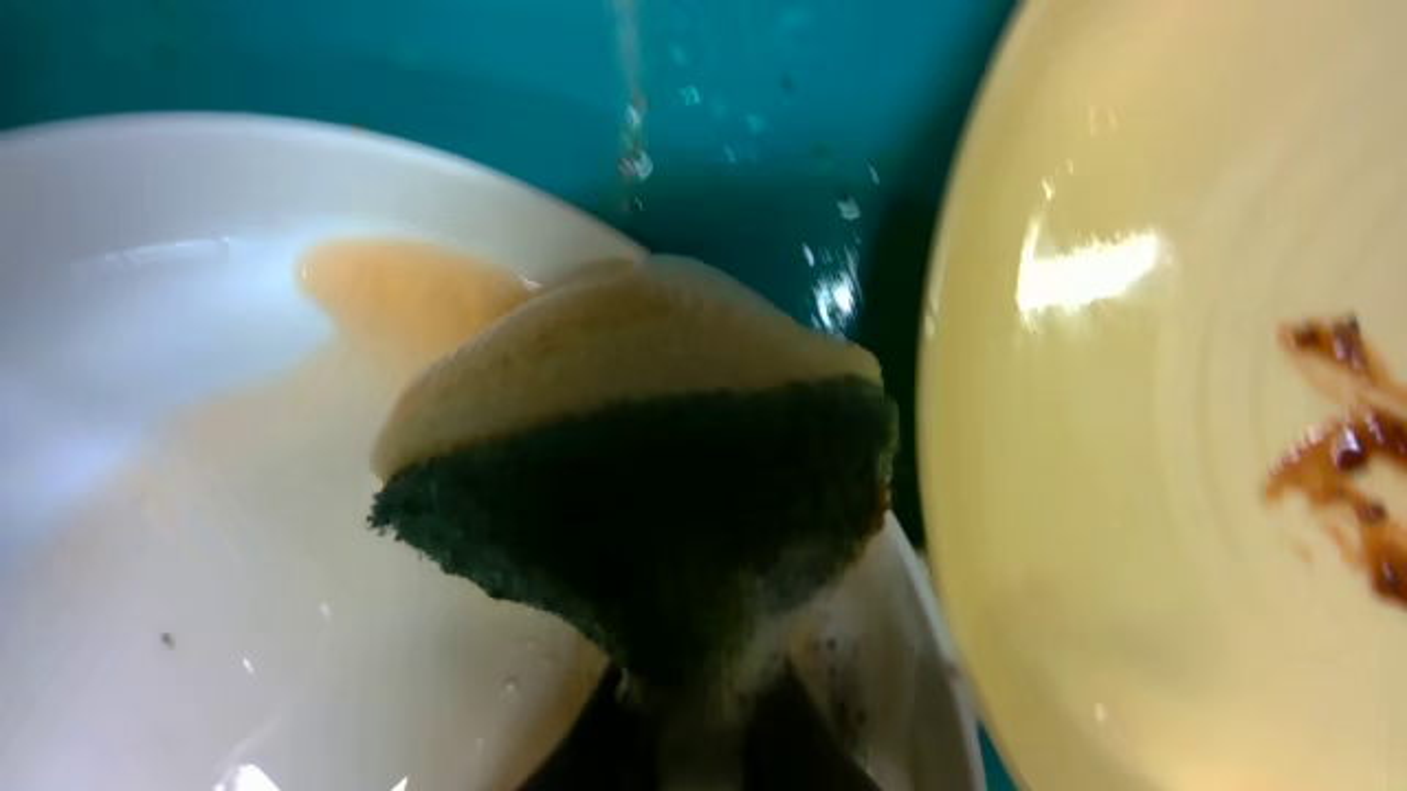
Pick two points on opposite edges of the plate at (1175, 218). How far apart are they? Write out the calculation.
Actual span: about 6.5 cm
Edges: (922, 395), (1361, 395)
Span in pixels = 1361 - 922 = 439 px
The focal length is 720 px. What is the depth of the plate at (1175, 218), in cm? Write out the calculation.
Depth = focal length * actual span / span in pixels = 720 * 6.5 / 439 = 10.7 cm
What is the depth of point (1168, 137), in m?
0.10
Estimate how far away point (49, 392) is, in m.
0.10
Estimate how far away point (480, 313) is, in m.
0.10
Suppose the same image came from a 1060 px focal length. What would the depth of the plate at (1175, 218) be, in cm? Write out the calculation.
Depth = focal length * actual span / span in pixels = 1060 * 6.5 / 439 = 15.7 cm
